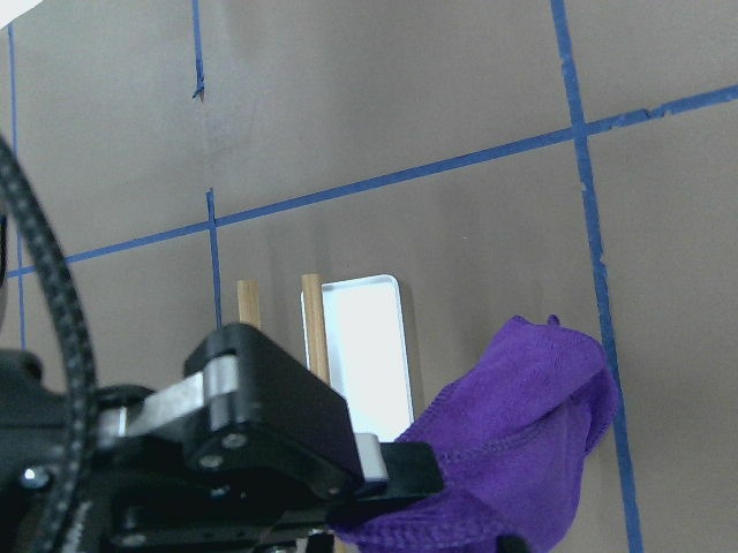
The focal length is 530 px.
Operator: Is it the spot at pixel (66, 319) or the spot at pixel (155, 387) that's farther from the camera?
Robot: The spot at pixel (155, 387)
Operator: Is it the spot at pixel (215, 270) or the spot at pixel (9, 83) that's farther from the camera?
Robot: The spot at pixel (9, 83)
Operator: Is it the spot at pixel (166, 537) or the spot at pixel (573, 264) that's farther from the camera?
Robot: The spot at pixel (573, 264)
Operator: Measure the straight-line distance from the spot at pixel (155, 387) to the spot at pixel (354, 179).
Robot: Roughly 36.8 cm
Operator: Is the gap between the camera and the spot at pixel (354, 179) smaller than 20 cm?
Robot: Nope
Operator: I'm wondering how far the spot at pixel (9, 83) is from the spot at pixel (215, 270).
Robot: Roughly 55.0 cm
